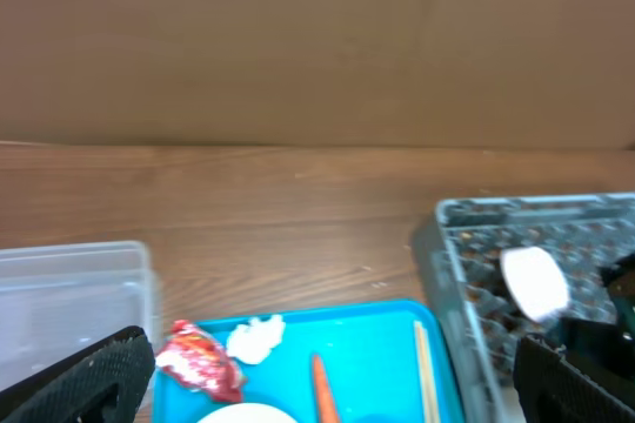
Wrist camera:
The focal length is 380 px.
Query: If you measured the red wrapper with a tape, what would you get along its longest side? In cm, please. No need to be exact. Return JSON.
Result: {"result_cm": 12}
